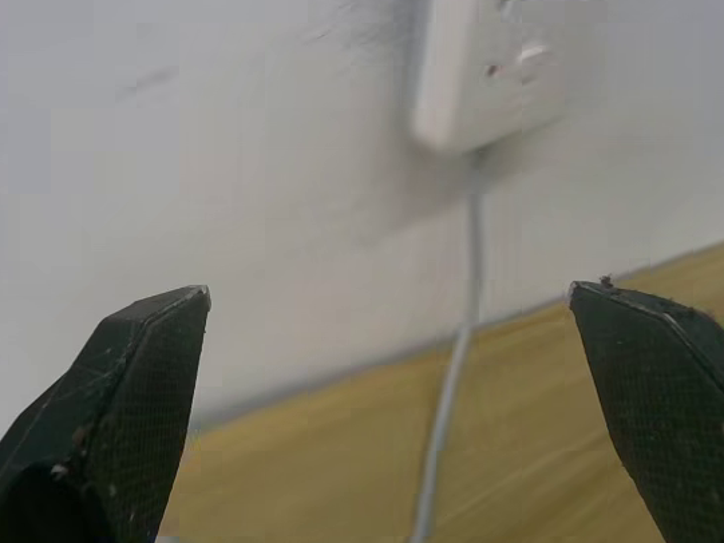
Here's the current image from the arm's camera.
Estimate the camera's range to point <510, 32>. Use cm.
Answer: 20.7 centimetres
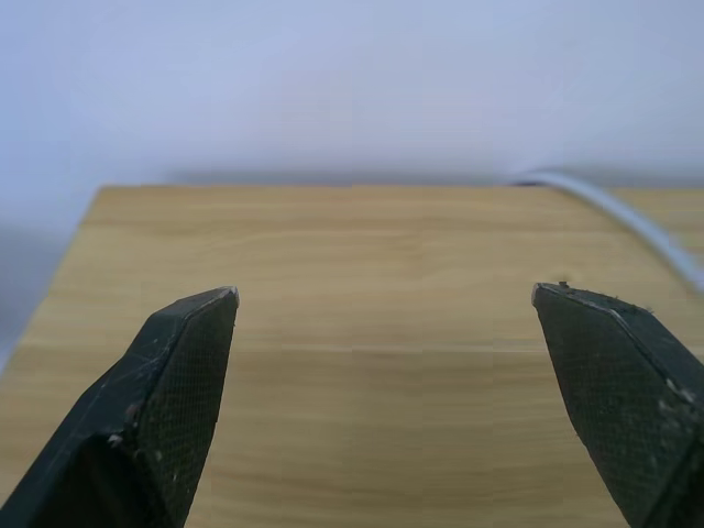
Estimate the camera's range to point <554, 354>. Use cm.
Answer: 9.2 centimetres
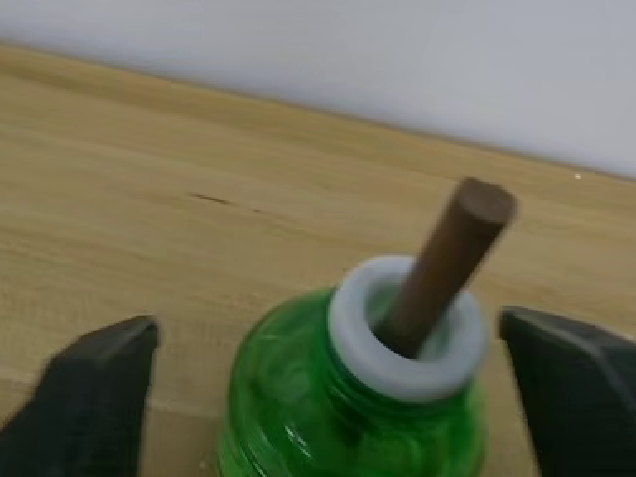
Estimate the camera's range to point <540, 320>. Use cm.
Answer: 9.7 centimetres
